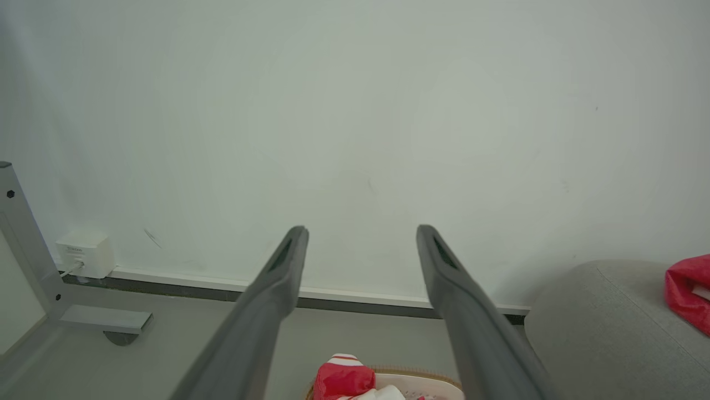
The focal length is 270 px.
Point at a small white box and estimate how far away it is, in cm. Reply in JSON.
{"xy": [83, 253], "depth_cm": 56.5}
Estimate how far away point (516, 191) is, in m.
0.58
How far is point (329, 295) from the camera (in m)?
0.69
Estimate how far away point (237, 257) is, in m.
0.64
